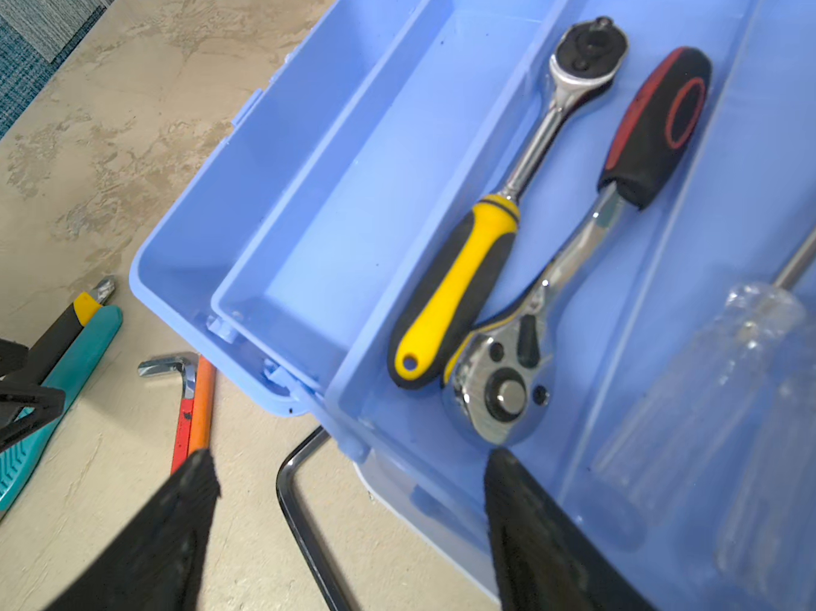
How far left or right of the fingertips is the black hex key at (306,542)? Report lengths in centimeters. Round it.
left 2 centimeters
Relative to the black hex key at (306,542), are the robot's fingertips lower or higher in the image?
higher
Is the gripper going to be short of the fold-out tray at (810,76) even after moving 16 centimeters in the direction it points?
no
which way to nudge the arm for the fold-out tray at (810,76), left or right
right
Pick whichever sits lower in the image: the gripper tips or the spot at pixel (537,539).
the spot at pixel (537,539)
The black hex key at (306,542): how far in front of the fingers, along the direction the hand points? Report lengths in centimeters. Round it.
6 centimeters
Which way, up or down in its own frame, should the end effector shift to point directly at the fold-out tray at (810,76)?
up
